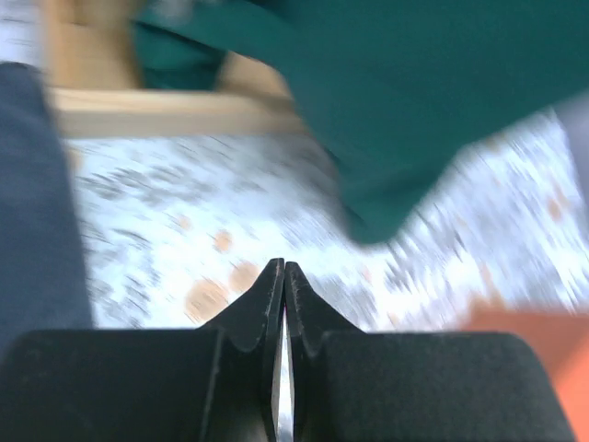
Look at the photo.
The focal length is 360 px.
Tell me whether point (15,30) is closer to the camera than the orange box at (543,342). (yes/no)
Answer:
Yes.
Can you tell how far point (150,284) is from the camera? No need to be exact. Use a full sentence.
Answer:
Relative to the camera, point (150,284) sits at a depth of 0.29 metres.
From where this photo was taken, how far away is point (137,28)? No need to be exact. Use a full sentence.
Answer:
The range from the camera to point (137,28) is 0.27 metres.
From where the camera stands, is point (253,253) or point (146,100) closer? Use a full sentence.
Answer:
Of point (253,253) and point (146,100), the shallower in depth is point (146,100).
Estimate how far from the lens point (226,231) is. No need to be exact. Use a full sentence.
Answer:
The z-distance from the camera to point (226,231) is 0.33 metres.
